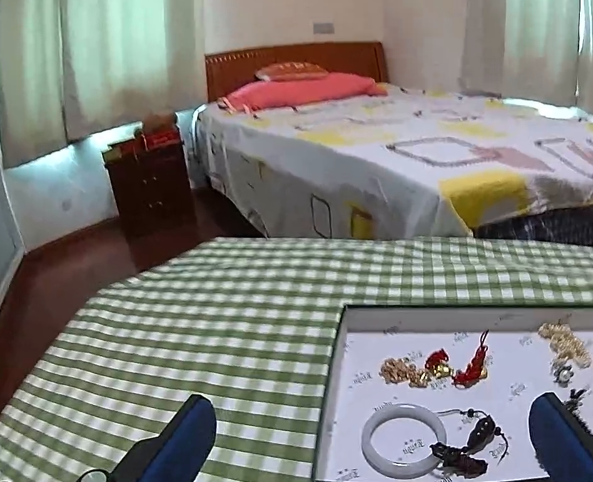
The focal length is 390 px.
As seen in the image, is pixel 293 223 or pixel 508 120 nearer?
pixel 293 223

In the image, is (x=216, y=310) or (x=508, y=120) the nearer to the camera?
(x=216, y=310)

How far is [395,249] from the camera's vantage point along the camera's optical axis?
571mm

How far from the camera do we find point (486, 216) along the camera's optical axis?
63.8 centimetres

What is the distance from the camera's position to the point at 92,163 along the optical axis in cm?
217.4

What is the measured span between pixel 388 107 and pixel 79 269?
1.784 m

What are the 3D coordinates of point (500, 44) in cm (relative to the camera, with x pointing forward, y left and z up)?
(169.0, -102.7, 111.8)

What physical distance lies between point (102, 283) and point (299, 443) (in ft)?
5.653

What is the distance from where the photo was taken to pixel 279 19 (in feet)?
7.876

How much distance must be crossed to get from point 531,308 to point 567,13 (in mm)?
1810

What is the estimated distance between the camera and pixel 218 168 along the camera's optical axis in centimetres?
189.4

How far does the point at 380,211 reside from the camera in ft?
2.468

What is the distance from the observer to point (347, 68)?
105.18 inches

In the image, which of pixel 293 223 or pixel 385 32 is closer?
pixel 293 223

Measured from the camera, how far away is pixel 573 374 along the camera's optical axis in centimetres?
29.2

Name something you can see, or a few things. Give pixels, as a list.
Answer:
- cord (477, 432)

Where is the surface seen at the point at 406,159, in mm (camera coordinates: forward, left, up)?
(773, -224, 175)

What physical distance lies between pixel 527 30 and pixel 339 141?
1439 mm
